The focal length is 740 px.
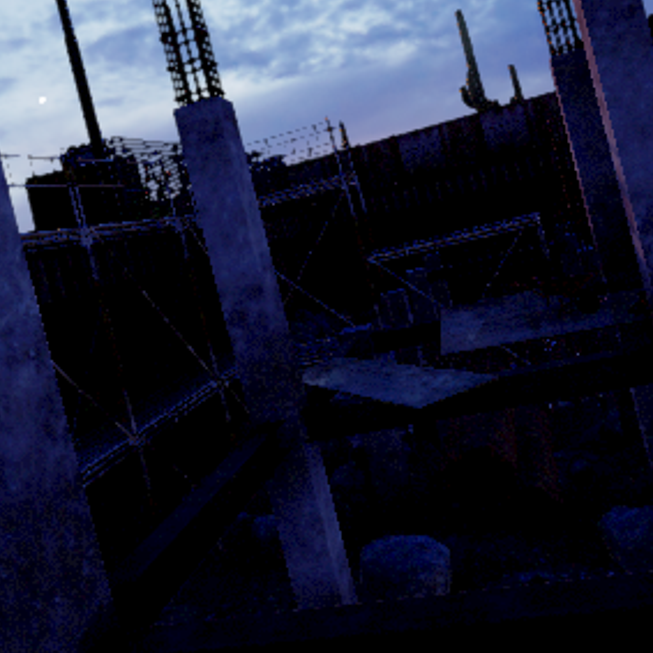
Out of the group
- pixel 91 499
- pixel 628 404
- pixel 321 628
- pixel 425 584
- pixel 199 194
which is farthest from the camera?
pixel 628 404

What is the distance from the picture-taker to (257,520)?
14.4 meters

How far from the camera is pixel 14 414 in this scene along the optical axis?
4.63 meters

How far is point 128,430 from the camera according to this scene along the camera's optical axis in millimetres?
14593

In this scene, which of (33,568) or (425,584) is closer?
(33,568)

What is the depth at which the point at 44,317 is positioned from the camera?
1457 cm

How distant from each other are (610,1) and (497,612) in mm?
6502

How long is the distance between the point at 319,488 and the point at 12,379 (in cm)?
575

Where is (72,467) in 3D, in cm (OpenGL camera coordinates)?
(-171, -91, -509)

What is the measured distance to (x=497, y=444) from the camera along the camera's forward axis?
1417 centimetres

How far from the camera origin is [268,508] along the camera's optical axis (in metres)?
15.1

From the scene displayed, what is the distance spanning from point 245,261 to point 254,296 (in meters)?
0.45

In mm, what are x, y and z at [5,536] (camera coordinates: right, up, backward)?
(-1953, -1240, -4649)

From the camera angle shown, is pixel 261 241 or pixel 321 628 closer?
pixel 321 628

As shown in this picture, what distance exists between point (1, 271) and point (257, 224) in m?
5.04

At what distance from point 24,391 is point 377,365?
701 cm

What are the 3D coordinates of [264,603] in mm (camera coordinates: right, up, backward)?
(-1040, -4388, -12653)

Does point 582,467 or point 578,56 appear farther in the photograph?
point 582,467

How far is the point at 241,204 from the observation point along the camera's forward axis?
9.11m

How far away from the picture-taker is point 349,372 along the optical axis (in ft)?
36.9

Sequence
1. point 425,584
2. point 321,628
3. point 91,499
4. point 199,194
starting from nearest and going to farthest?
point 321,628, point 199,194, point 425,584, point 91,499

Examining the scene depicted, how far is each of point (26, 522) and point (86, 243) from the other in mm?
9440

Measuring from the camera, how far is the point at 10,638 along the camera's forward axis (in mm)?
4773
